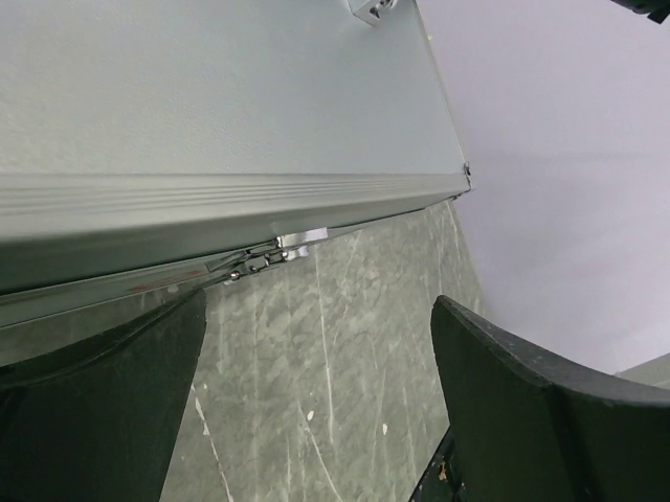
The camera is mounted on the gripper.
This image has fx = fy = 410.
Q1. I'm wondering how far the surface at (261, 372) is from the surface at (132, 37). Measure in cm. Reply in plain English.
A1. The segment joining the surface at (132, 37) and the surface at (261, 372) has a length of 24.2 cm.

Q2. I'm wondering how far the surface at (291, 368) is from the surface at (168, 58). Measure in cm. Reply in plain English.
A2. The segment joining the surface at (168, 58) and the surface at (291, 368) has a length of 25.9 cm.

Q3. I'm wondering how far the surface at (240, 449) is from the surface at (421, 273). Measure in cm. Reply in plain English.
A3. The segment joining the surface at (421, 273) and the surface at (240, 449) has a length of 34.9 cm.

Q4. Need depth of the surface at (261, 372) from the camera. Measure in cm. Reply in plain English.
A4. Looking through the camera, the surface at (261, 372) is about 27.9 cm away.

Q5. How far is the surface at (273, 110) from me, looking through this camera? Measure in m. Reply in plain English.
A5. The surface at (273, 110) sits 0.095 m from the camera.

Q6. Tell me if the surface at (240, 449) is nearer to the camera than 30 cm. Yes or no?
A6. Yes

